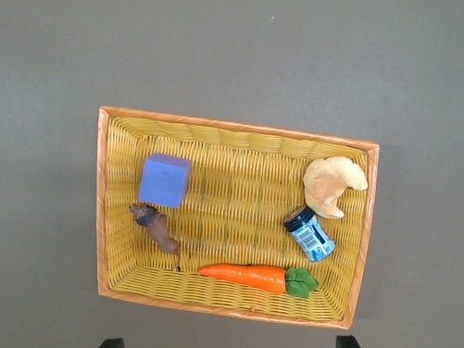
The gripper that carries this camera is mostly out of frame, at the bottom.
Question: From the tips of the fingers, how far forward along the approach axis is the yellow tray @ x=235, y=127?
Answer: ~13.6 inches

